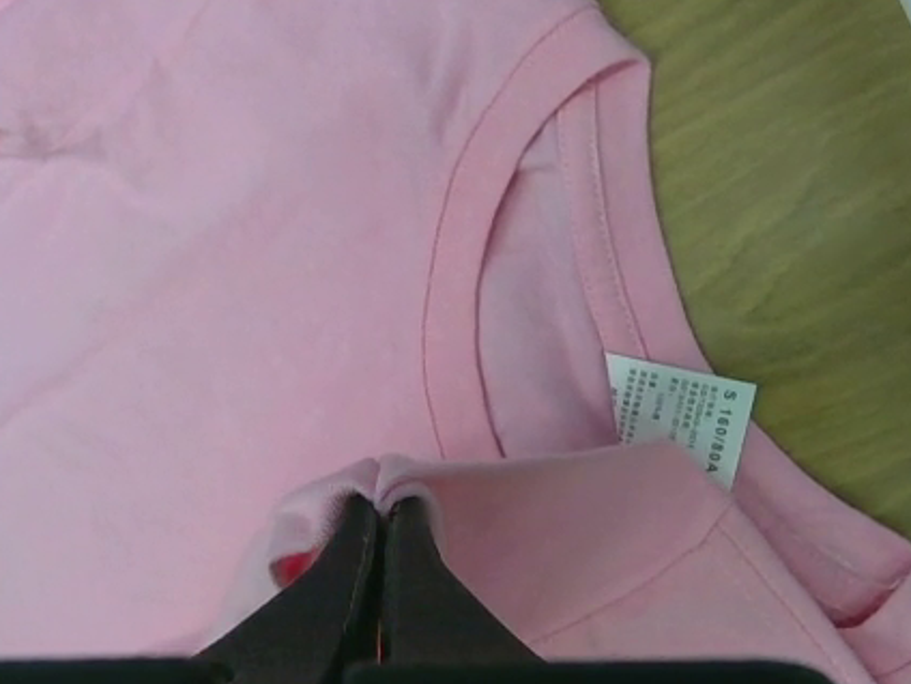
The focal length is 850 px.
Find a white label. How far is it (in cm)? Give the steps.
Location: (699, 409)
Edges: (615, 407), (743, 436)
Apparent size = √((743 - 615)² + (436 - 407)²) = 131 px
Physical size ≈ 3.6 cm
Distance = focal length · physical size / apparent size = 850 · 3.6 / 131 = 23.4 cm
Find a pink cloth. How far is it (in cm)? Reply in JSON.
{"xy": [293, 209], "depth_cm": 28.9}
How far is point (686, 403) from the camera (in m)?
0.237
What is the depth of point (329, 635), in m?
0.086
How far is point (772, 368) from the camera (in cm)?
22.7
